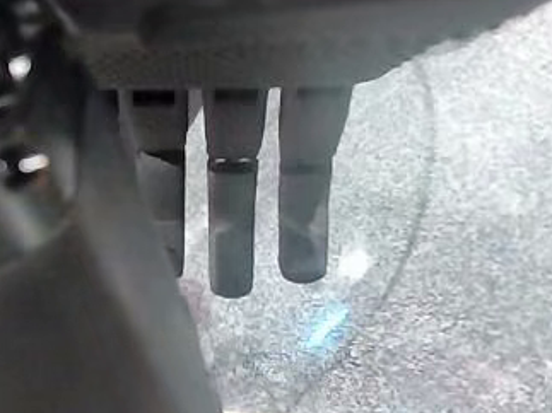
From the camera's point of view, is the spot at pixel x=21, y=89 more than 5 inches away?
no

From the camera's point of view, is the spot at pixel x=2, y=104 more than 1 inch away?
yes

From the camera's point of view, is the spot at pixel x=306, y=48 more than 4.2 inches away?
no

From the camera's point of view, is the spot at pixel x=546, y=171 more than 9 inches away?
yes

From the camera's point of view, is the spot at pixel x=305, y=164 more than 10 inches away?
no

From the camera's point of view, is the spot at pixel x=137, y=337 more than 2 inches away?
yes

